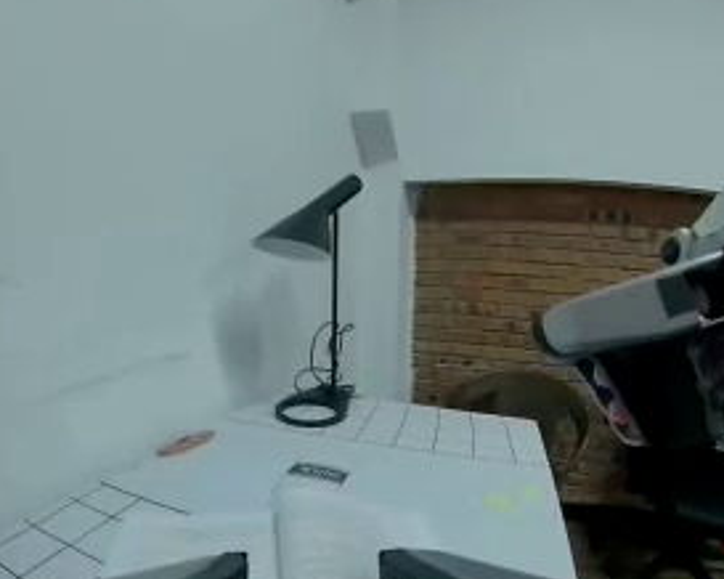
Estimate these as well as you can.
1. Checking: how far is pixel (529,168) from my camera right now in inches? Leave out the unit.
59
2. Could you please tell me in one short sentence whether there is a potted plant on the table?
No, there is no potted plant on the table.
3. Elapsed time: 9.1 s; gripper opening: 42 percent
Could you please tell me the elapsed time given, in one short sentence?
The elapsed time is 9.1 s.
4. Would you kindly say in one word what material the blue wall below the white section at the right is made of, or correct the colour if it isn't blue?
Brown
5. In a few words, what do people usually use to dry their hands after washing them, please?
A towel
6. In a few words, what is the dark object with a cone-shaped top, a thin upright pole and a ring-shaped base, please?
A desk lamp
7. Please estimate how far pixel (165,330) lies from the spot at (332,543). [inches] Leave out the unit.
18
